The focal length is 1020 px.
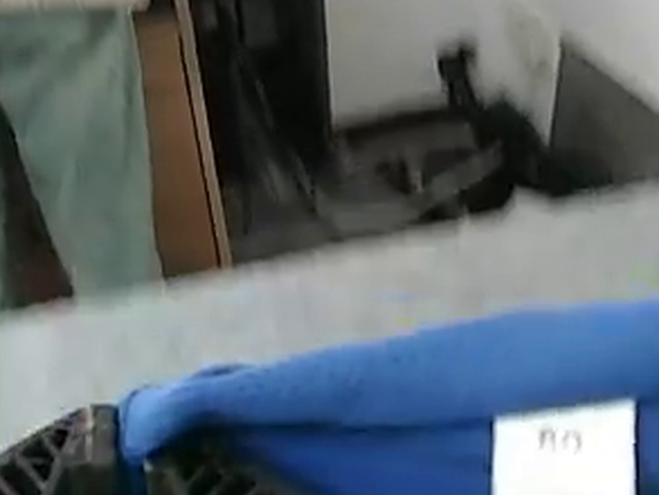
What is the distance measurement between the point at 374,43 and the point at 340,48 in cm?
6.5

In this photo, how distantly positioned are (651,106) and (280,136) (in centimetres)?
78.5

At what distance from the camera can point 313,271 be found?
2.069ft

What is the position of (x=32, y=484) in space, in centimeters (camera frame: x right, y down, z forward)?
(-3.3, 2.7, 11.1)

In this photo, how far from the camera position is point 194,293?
62.0 cm

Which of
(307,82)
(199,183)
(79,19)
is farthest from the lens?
(307,82)

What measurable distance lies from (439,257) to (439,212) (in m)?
1.210

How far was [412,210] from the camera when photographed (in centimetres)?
187.1

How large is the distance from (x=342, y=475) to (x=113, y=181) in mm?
1020

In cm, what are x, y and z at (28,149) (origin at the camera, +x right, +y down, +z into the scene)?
(-32.2, -10.6, 106.6)

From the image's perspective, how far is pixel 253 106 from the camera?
1967 millimetres

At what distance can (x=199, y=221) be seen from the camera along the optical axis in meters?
1.383

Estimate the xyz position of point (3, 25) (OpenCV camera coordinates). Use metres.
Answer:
(-0.314, -0.215, 0.959)

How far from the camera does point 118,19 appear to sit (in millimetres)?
1017

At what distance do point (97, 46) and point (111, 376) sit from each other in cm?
53.1

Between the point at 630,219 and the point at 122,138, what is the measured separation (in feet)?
1.962

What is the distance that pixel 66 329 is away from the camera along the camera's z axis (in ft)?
1.961

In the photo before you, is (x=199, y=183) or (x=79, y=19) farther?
(x=199, y=183)

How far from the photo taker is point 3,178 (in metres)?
1.097

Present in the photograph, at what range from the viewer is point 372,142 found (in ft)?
6.746

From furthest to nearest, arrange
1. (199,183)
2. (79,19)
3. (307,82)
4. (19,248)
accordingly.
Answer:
1. (307,82)
2. (199,183)
3. (19,248)
4. (79,19)

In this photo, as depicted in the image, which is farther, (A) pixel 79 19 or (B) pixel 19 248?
(B) pixel 19 248

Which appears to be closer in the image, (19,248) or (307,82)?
(19,248)
